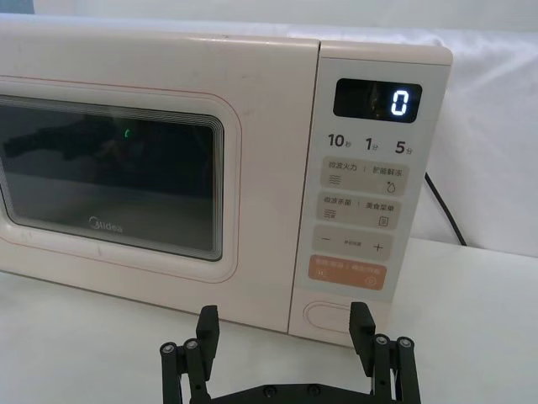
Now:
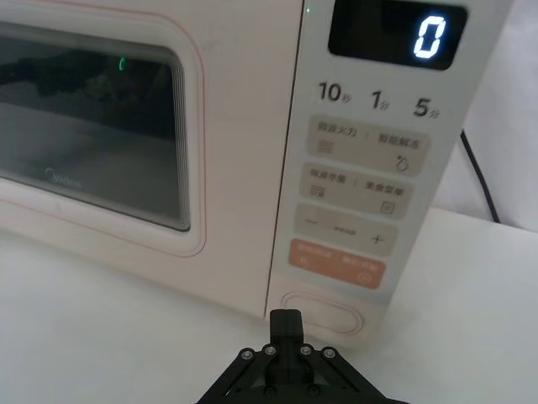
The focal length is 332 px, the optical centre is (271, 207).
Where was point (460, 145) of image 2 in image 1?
[426, 186]
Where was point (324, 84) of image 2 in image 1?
[331, 135]
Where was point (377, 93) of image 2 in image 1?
[369, 139]
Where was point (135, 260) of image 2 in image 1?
[169, 292]
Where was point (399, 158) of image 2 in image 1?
[389, 183]
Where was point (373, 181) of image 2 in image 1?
[371, 202]
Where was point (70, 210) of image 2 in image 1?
[110, 252]
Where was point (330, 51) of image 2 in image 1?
[335, 114]
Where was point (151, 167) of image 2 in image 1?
[191, 207]
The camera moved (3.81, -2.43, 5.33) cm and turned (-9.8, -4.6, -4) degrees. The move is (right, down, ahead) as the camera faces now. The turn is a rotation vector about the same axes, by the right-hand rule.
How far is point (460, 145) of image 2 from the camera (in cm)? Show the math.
Match in image 1: (426, 186)
Lens distortion: small
Corrected for the turn = (426, 186) rotated by (9.8, 4.6, 4) degrees = (467, 138)
Disparity in x = 467 − 460 = 7 px, too small to triangulate
Estimated depth ≈ 42.2 cm
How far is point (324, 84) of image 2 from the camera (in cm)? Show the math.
Match in image 1: (331, 135)
Lens distortion: small
Corrected for the turn = (331, 135) rotated by (9.8, 4.6, 4) degrees = (370, 76)
Disparity in x = 370 − 324 = 46 px
Pixels from centre = 370 − 271 = 99 px
Depth = (focal length × move right − pixels from centre × move ahead) ÷ disparity = (332 × 3.81 − 99 × 5.33) ÷ 46 = (1264.92 − 527.67) ÷ 46 = 737.25 ÷ 46 = 16.0 cm
